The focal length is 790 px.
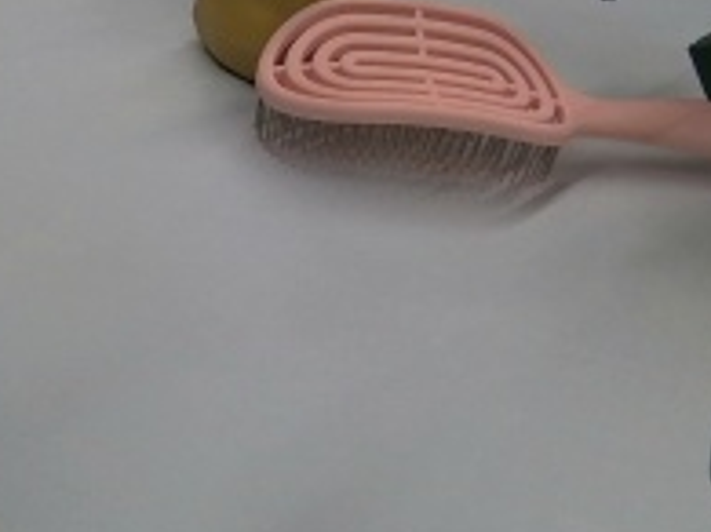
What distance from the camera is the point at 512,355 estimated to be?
0.234 m

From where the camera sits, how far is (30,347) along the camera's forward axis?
195mm

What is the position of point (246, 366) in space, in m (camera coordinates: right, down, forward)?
(-0.029, 0.027, 0.208)

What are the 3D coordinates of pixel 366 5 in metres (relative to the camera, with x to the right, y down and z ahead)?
(0.003, -0.097, 0.302)

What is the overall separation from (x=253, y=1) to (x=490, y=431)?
19.3 cm

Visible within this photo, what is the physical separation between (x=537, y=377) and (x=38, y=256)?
5.79 inches

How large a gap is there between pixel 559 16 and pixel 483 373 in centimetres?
29.9

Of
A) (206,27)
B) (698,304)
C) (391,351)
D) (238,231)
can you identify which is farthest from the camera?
(206,27)

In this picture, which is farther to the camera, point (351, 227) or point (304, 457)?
point (351, 227)

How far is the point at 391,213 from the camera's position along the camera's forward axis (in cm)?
27.8

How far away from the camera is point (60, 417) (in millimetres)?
181

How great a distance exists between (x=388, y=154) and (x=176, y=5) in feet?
0.503

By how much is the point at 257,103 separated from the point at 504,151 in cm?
9.8

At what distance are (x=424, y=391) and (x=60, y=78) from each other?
7.73 inches

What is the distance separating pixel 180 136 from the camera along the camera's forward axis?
0.290 metres

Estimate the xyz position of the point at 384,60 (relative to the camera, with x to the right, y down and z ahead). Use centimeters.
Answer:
(0.9, -7.3, 28.9)

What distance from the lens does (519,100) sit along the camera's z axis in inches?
11.48

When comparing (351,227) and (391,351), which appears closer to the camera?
(391,351)

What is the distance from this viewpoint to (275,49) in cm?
28.8

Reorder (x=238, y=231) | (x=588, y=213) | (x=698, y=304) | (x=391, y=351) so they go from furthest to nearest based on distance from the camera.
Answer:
(x=588, y=213) → (x=698, y=304) → (x=238, y=231) → (x=391, y=351)

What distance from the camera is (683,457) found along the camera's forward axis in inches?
8.54

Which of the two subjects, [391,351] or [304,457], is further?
[391,351]

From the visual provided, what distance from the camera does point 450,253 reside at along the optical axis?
267 mm
